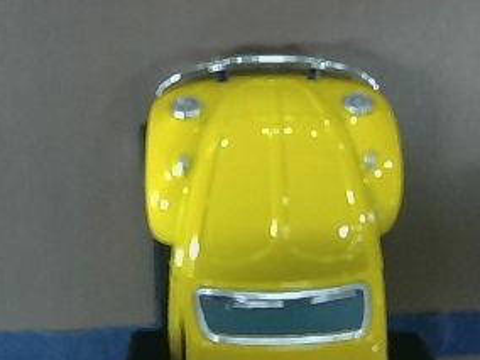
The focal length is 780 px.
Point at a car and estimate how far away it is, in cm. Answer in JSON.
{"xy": [271, 149], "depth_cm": 14.2}
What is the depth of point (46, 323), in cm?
17.0
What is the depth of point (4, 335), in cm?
17.0
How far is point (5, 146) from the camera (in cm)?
16.4
